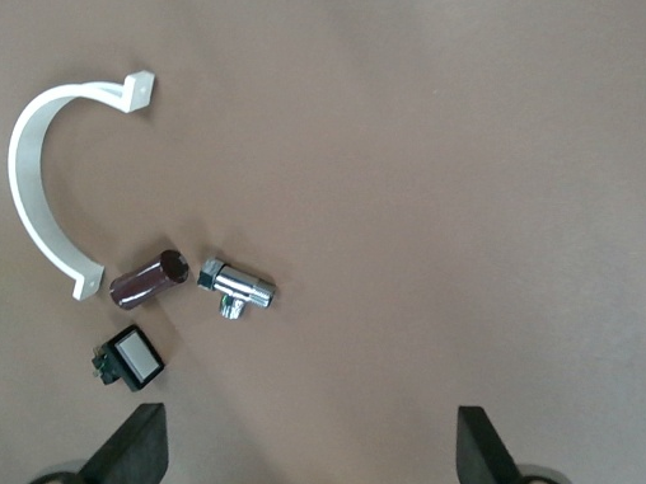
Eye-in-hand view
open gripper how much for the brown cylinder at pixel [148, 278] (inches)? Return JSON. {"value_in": 1.0}
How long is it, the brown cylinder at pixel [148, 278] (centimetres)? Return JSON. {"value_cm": 6.6}
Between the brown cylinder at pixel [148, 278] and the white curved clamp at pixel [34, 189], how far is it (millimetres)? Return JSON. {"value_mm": 129}
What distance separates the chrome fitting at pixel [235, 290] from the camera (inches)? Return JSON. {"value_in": 14.9}
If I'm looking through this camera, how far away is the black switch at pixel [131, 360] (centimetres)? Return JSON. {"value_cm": 42.2}
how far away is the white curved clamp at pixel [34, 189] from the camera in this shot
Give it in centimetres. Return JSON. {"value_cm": 40.8}
